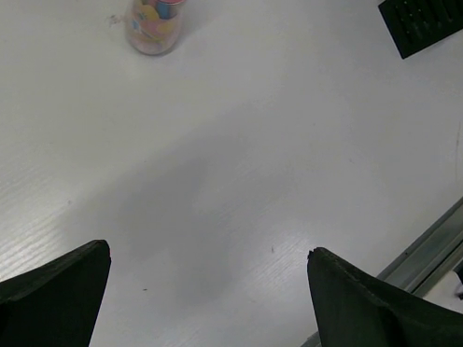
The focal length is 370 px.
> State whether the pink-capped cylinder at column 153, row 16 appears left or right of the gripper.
left
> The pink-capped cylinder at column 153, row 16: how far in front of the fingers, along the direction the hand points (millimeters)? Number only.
223
